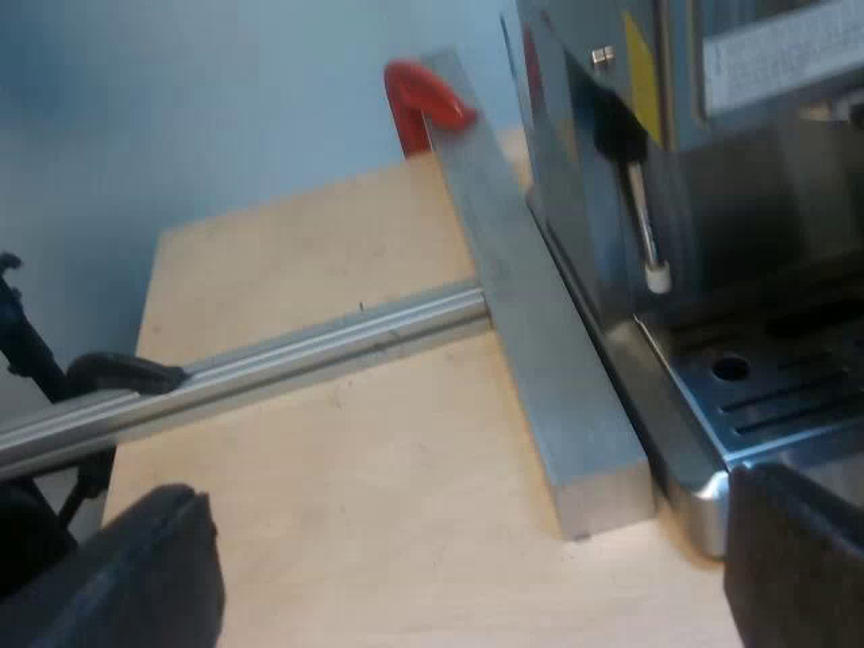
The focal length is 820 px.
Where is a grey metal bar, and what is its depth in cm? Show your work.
Position in the image: (73, 428)
Edges: (231, 352), (247, 403)
Size in pixels = √((247 − 231)² + (403 − 352)²) = 53 px
Physical size ≈ 3.8 cm
Depth = focal length × physical size ÷ size in pixels = 820 × 3.8 ÷ 53 = 58.8 cm
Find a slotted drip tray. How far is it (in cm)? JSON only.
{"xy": [772, 374], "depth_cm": 41.9}
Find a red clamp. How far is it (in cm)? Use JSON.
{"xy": [419, 93], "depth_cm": 72.5}
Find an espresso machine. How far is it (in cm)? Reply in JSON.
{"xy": [697, 128], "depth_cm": 27.8}
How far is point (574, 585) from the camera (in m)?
0.421
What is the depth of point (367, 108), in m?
0.897
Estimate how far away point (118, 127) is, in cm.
87.7
